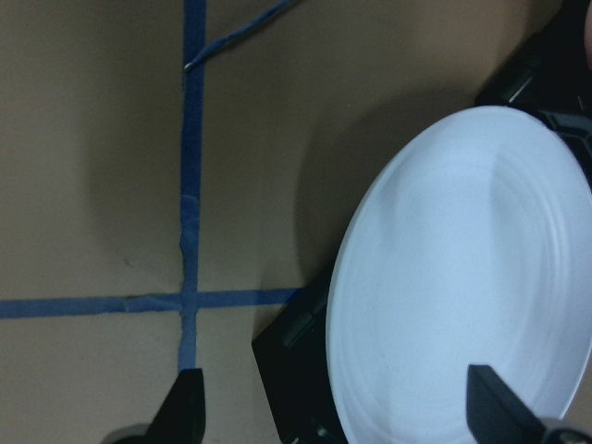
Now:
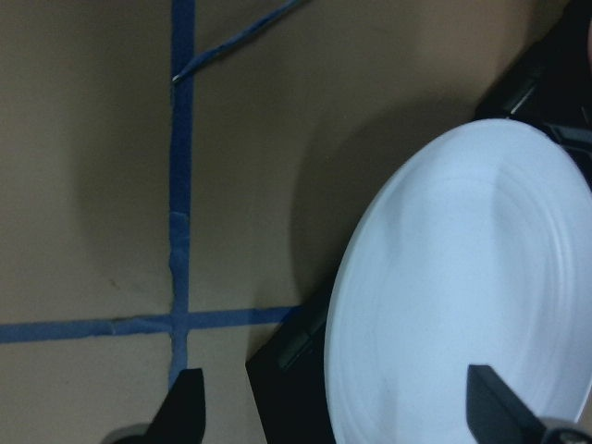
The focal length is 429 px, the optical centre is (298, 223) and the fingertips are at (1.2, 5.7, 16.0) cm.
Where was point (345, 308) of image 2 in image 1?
[346, 288]
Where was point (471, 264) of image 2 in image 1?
[468, 248]
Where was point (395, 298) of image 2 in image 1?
[394, 279]
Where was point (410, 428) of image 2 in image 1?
[407, 404]
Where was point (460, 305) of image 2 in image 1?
[457, 289]
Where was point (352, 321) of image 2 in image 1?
[353, 298]
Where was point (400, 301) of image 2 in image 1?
[398, 282]
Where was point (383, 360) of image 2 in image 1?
[382, 339]
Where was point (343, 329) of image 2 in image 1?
[344, 305]
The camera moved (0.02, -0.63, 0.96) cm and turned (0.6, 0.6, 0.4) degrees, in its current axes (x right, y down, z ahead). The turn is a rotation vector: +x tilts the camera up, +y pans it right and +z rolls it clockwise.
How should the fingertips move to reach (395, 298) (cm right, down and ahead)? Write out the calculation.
Same point in image 1: (394, 279)
Lens distortion: small
With the camera's turn undone = (394, 279) rotated by (-0.6, -0.6, -0.4) degrees = (390, 283)
Disparity in y = 283 - 298 = -15 px
Pixels from centre = 283 - 223 = 60 px
Depth = (focal length · move down - pixels from centre · move ahead) / disparity = (429 · (-0.63) - 60 · 0.96) / (-15) = (-270.27 - 57.6) / (-15) = -327.87 / (-15) = 21.9 cm
Right of the camera = (x - centre x) · depth / focal length = (395 - 298) · 21.9 / 429 = 5.0 cm
Down from the camera = (y - centre y) · depth / focal length = (298 - 223) · 21.9 / 429 = 3.8 cm
From the fingertips = (right, down, depth) - fingertips = (5.0, 3.8, 21.9) - (1.2, 5.7, 16.0) = (3.8, -1.9, 5.9) cm
Would closing now pinch that exact spot? no
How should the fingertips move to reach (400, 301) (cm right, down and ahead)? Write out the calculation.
Same point in image 1: (398, 282)
Lens distortion: small
With the camera's turn undone = (398, 282) rotated by (-0.6, -0.6, -0.4) degrees = (394, 286)
Disparity in y = 286 - 301 = -15 px
Pixels from centre = 286 - 223 = 63 px
Depth = (focal length · move down - pixels from centre · move ahead) / disparity = (429 · (-0.63) - 63 · 0.96) / (-15) = (-270.27 - 60.48) / (-15) = -330.75 / (-15) = 22.1 cm
Right of the camera = (x - centre x) · depth / focal length = (400 - 298) · 22.1 / 429 = 5.3 cm
Down from the camera = (y - centre y) · depth / focal length = (301 - 223) · 22.1 / 429 = 4.0 cm
From the fingertips = (right, down, depth) - fingertips = (5.3, 4.0, 22.1) - (1.2, 5.7, 16.0) = (4.1, -1.7, 6.1) cm
Would closing now pinch that exact spot? no
